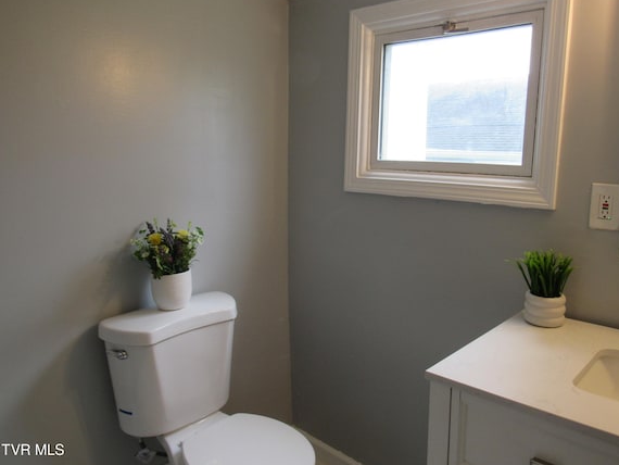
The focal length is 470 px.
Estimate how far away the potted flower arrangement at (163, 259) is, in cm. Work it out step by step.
Opposite edges: (167, 219), (167, 311)
Actual span ≈ 31.1 cm
Span in the image = 311 - 219 = 92 px
Depth = focal length * actual span / span in the image = 470 * 31.1 / 92 = 158.9 cm
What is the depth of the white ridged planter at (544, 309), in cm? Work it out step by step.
Opposite edges: (522, 309), (566, 309)
Actual span ≈ 12.1 cm
Span in the image = 566 - 522 = 44 px
Depth = focal length * actual span / span in the image = 470 * 12.1 / 44 = 129.2 cm
